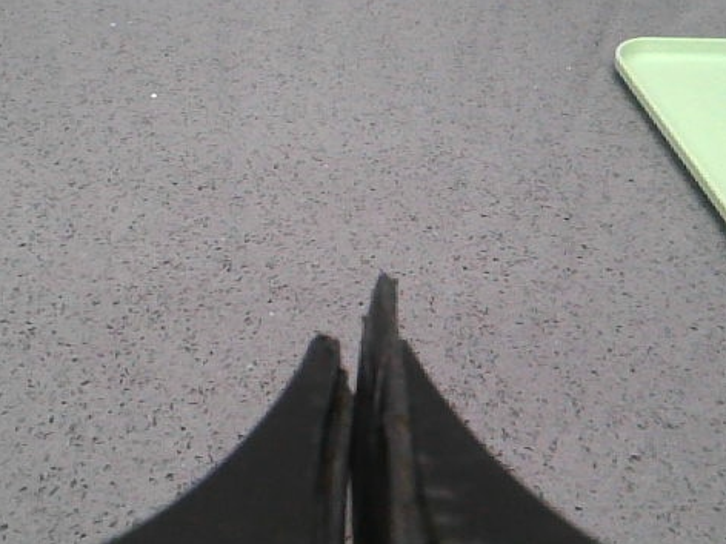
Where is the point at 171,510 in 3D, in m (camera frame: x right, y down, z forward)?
(-0.018, 0.022, 0.072)

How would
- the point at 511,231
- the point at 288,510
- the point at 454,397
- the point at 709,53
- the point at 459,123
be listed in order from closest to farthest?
the point at 288,510
the point at 454,397
the point at 511,231
the point at 459,123
the point at 709,53

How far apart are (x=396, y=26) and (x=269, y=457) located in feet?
1.68

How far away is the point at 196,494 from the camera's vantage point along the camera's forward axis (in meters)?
0.08

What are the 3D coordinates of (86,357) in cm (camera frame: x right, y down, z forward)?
(-11.1, 3.4, 31.0)

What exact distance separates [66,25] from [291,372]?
1.137 feet

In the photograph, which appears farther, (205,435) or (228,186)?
(228,186)

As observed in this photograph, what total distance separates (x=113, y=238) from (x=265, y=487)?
0.31 meters

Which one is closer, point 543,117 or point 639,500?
point 639,500

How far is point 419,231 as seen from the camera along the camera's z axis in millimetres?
381

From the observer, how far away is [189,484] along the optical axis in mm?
271

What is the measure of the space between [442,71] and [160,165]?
207 mm

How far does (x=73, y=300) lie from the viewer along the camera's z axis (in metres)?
0.33

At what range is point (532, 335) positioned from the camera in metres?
0.33

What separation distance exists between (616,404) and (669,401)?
0.02 metres

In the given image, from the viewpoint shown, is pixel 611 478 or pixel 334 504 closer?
pixel 334 504

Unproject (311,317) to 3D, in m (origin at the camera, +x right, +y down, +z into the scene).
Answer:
(-0.023, 0.020, 0.333)

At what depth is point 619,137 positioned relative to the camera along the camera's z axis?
458mm

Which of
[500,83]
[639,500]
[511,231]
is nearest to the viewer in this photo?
[639,500]

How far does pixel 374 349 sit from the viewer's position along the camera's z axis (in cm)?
11.8

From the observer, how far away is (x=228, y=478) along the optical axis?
79 millimetres

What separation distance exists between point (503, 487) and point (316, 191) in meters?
0.33

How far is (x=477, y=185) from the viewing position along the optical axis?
1.352 feet
